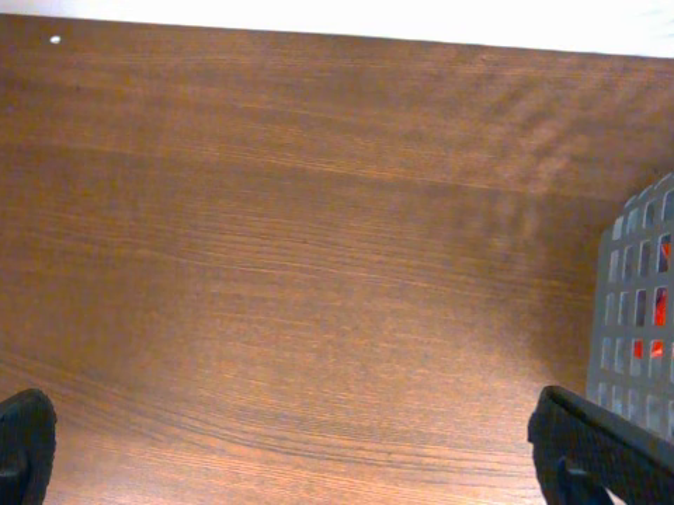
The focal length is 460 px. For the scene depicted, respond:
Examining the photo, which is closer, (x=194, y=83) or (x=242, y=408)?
(x=242, y=408)

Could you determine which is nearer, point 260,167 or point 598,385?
point 598,385

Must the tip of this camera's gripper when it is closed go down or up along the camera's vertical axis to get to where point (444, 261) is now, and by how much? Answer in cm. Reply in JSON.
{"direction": "up", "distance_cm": 2.5}

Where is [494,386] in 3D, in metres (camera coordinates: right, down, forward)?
(0.141, 0.120, 0.416)

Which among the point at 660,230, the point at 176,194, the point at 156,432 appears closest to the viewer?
the point at 660,230

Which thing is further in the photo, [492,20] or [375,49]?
[375,49]

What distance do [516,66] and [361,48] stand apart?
0.508 ft

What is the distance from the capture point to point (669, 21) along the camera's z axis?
41.7 centimetres

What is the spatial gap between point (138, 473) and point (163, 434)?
0.138 ft

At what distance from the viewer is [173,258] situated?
1.442ft

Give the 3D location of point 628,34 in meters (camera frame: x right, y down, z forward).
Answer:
(0.269, -0.202, 0.435)

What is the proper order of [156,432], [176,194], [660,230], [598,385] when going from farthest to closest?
[176,194]
[156,432]
[598,385]
[660,230]

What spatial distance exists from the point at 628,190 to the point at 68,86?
57.5 centimetres

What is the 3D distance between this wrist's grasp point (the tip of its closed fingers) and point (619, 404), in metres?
0.336

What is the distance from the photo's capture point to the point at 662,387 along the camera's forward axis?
0.289m

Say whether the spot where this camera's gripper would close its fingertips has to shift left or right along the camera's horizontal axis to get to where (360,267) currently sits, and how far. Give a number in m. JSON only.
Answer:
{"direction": "right", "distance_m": 0.028}

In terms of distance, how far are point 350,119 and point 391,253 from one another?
0.459ft

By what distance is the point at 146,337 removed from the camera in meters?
0.428

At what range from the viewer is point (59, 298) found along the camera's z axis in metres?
0.436

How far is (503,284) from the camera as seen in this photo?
0.430m

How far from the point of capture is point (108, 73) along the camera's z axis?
1.548 feet

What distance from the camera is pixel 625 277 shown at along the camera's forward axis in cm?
37.4

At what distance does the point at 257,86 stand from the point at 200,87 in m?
0.061

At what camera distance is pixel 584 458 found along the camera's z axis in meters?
0.080

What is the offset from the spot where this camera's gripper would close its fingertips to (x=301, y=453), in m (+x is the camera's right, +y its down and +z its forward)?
(-0.026, 0.148, 0.315)

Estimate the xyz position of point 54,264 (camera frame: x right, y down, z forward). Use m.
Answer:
(-0.285, 0.012, 0.441)

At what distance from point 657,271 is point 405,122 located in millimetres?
247
